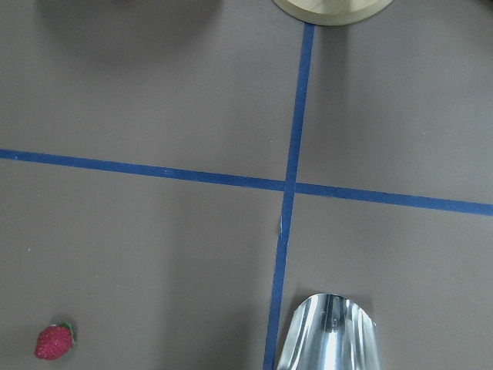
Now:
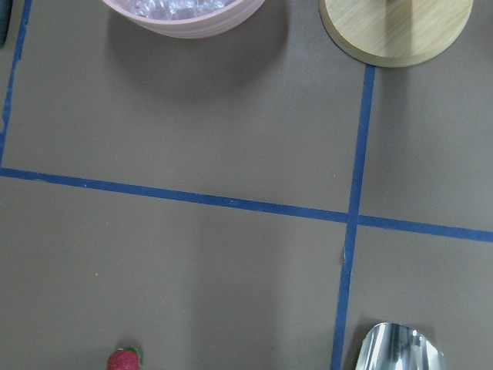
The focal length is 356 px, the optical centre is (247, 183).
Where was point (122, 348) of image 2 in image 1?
[55, 324]
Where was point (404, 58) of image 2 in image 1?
[342, 15]
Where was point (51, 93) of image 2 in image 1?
out of view
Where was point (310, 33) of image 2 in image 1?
out of view
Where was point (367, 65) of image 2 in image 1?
[305, 24]
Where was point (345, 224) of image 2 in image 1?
[282, 193]
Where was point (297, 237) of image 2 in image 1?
[233, 207]
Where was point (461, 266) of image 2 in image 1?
[401, 234]
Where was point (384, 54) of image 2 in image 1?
[322, 10]
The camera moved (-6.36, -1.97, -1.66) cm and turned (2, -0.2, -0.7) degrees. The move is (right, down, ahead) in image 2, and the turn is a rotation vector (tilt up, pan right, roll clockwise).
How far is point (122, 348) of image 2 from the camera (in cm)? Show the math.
Same point in image 1: (55, 324)
Lens distortion: small
Corrected for the turn = (55, 324) rotated by (-2, 0.2, 0.7) degrees = (52, 336)
Parallax in x = 52 - 122 = -70 px
Pixels from centre = 52 - 247 = -195 px
Depth = (focal length * move right - pixels from centre * move ahead) / parallax = (356 * (-6.36) - (-195) * (-1.66)) / (-70) = (-2264.16 - 323.7) / (-70) = -2587.86 / (-70) = 37.0 cm
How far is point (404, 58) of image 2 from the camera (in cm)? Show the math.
Same point in image 1: (342, 15)
Lens distortion: small
Corrected for the turn = (342, 15) rotated by (-2, 0.2, 0.7) degrees = (344, 31)
Parallax in x = 344 - 404 = -60 px
Pixels from centre = 344 - 247 = 97 px
Depth = (focal length * move right - pixels from centre * move ahead) / parallax = (356 * (-6.36) - 97 * (-1.66)) / (-60) = (-2264.16 - (-161.02)) / (-60) = -2103.14 / (-60) = 35.1 cm
